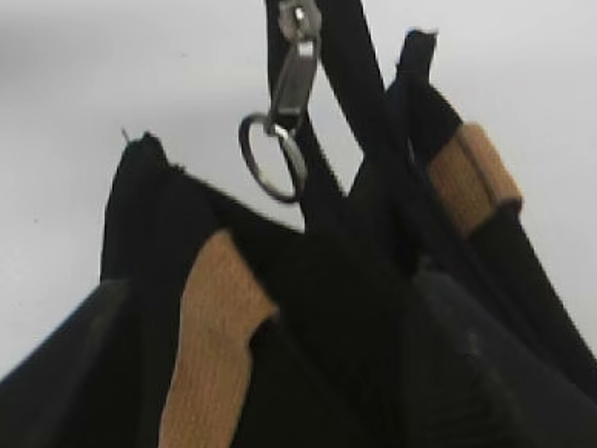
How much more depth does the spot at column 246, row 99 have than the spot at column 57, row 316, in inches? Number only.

3.1

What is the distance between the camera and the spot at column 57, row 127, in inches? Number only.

17.0

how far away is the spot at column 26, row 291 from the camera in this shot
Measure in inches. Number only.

14.9

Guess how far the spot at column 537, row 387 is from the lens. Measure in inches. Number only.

3.5

